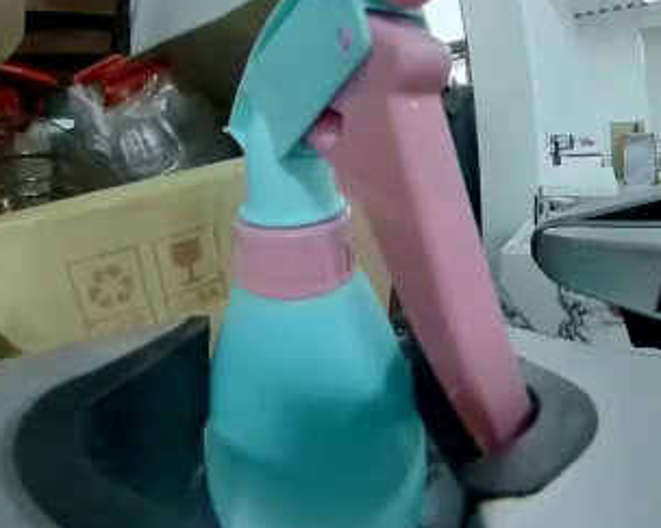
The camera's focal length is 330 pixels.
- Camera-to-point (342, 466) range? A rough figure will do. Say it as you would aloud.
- Ten centimetres.
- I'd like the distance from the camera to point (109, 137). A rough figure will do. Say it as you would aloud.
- Thirty-eight centimetres.
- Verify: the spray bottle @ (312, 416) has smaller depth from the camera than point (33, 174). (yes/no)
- Yes.
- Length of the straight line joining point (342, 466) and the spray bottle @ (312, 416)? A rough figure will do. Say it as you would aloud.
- Two centimetres.
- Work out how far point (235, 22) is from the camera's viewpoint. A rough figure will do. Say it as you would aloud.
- Twenty-four centimetres.
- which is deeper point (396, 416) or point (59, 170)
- Point (59, 170).
